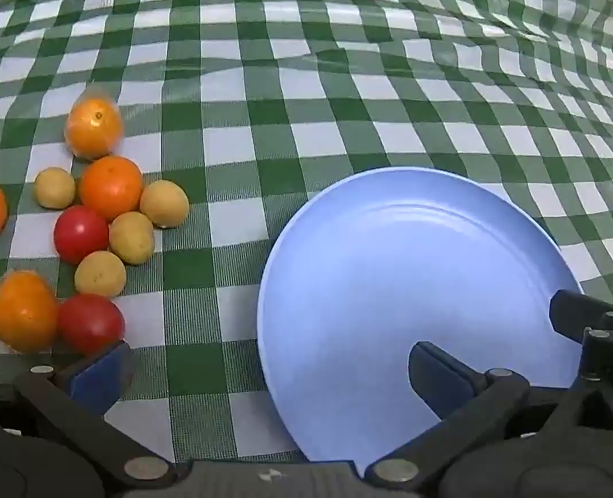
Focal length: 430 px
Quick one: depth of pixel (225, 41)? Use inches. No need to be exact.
approximately 13 in
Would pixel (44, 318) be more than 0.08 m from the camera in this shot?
yes
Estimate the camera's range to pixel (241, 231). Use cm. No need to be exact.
approximately 24 cm
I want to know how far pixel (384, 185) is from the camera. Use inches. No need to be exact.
approximately 10 in
